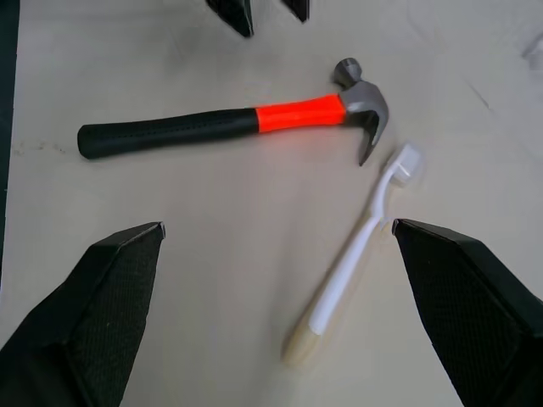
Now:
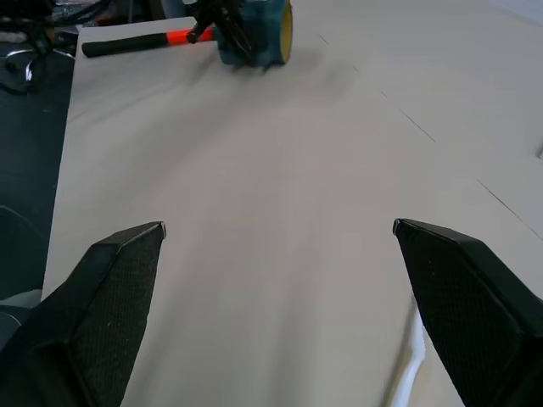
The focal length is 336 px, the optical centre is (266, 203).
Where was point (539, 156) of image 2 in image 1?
[520, 61]
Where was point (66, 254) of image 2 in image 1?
[23, 129]
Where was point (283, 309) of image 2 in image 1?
[250, 188]
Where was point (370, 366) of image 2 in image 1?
[328, 240]
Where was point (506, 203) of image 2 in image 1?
[479, 105]
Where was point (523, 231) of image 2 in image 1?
[488, 132]
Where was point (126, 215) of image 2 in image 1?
[87, 93]
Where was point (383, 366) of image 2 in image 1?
[340, 241]
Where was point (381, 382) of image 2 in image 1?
[336, 254]
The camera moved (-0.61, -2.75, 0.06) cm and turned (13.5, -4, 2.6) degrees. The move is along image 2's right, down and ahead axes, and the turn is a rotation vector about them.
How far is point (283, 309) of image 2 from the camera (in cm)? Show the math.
Same point in image 1: (250, 188)
Lens distortion: small
Corrected for the turn = (250, 188) rotated by (-13.5, 4, -2.6) degrees = (275, 268)
Parallax in y = 268 − 309 = -41 px
Pixels from centre = 268 − 203 = 65 px
Depth = (focal length × move down − pixels from centre × move ahead) ÷ parallax = (336 × (-2.75) − 65 × 0.06) ÷ (-41) = (-924 − 3.9) ÷ (-41) = -927.9 ÷ (-41) = 22.6 cm
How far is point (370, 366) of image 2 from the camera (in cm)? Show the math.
Same point in image 1: (328, 240)
Lens distortion: small
Corrected for the turn = (328, 240) rotated by (-13.5, 4, -2.6) degrees = (361, 321)
Parallax in y = 321 − 366 = -45 px
Pixels from centre = 321 − 203 = 118 px
Depth = (focal length × move down − pixels from centre × move ahead) ÷ parallax = (336 × (-2.75) − 118 × 0.06) ÷ (-45) = (-924 − 7.08) ÷ (-45) = -931.08 ÷ (-45) = 20.7 cm
